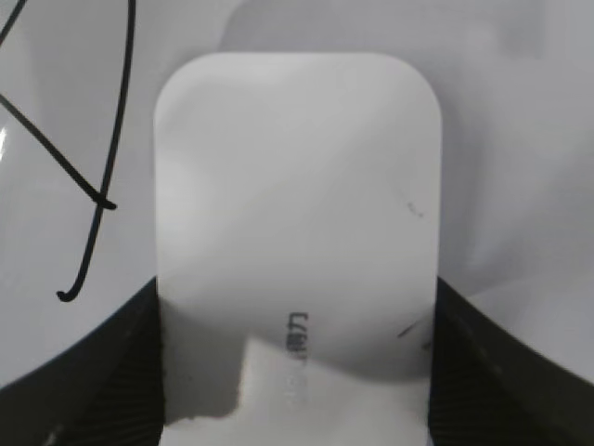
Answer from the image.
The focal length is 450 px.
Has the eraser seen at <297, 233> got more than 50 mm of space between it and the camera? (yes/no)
yes
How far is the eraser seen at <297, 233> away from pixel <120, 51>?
approx. 79 mm
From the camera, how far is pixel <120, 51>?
approx. 132 mm
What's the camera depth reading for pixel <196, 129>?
approx. 96 mm
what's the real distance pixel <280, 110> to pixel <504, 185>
approx. 75 mm
